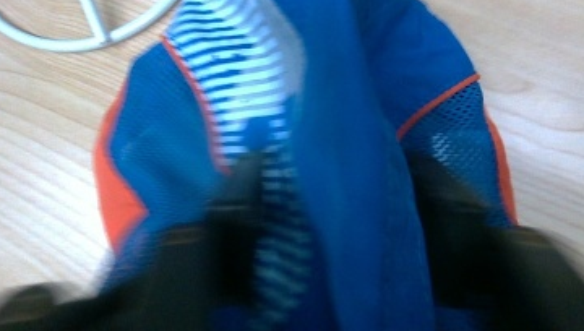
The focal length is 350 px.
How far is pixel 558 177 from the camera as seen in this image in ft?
0.471

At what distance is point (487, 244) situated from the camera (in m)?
0.069

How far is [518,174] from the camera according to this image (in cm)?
14.6

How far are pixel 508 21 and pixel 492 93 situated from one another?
33 millimetres

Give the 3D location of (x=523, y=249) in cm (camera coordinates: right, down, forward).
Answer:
(4.2, 1.5, 6.3)

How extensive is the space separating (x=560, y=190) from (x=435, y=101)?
0.081 meters

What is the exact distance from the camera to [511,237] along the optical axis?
0.219 feet

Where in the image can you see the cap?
(344, 130)

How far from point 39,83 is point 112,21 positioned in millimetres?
48

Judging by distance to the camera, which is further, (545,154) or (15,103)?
(15,103)

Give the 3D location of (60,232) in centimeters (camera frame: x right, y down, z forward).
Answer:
(-10.8, 3.1, 16.6)

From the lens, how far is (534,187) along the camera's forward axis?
0.145 metres

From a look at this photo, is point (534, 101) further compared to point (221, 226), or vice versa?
point (534, 101)

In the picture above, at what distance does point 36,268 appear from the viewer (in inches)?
6.51

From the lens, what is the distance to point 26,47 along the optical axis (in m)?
0.178

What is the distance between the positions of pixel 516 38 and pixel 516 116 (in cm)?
3.5

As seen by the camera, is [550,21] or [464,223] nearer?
[464,223]

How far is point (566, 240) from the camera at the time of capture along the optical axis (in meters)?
0.142
